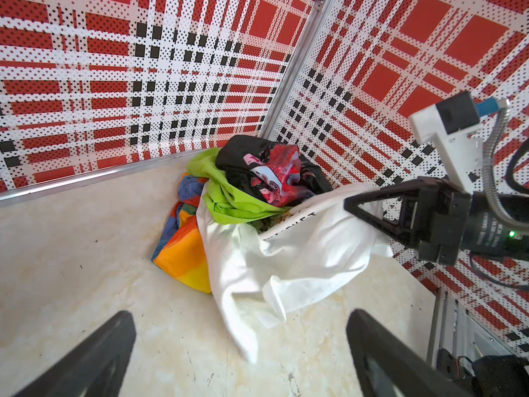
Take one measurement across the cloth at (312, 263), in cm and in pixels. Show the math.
Actual span: about 24.0 cm
Edge pixels: (210, 285), (390, 248)
Span in pixels = sqrt((390 - 210)^2 + (285 - 248)^2) = 184 px
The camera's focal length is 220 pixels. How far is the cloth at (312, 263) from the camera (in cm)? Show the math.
Depth = focal length * actual span / span in pixels = 220 * 24.0 / 184 = 28.7 cm
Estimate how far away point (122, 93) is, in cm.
46.0
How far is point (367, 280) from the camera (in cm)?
57.1
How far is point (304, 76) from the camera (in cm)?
74.1
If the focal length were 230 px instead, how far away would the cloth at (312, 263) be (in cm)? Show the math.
Depth = focal length * actual span / span in pixels = 230 * 24.0 / 184 = 30.0 cm
